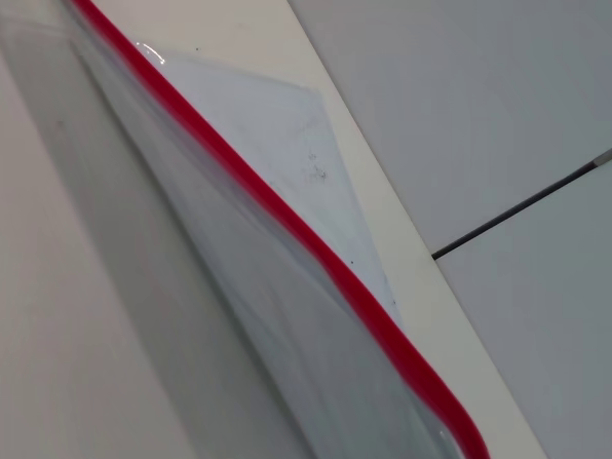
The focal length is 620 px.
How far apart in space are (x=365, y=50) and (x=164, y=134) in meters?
0.185

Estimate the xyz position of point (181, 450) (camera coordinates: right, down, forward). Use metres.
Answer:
(-0.047, 0.083, 0.235)

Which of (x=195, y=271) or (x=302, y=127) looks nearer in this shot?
(x=195, y=271)

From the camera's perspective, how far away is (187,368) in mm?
252

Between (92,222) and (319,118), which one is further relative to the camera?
(319,118)

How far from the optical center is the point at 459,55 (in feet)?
1.267

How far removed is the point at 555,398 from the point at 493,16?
0.228 meters

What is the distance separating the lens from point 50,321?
0.746 feet

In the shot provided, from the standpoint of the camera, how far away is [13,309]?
0.222 meters

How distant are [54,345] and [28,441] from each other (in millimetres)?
34

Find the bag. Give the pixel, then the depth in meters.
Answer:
[280,124], 0.369 meters

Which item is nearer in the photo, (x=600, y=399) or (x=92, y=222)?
(x=92, y=222)

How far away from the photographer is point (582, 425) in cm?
36.3

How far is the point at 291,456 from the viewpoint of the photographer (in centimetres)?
26.2

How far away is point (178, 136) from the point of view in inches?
12.12

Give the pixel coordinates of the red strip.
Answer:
(310, 247)

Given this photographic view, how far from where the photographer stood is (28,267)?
232 millimetres

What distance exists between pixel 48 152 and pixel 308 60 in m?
0.211

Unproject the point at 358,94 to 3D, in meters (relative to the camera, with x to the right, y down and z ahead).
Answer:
(0.037, -0.094, 0.438)
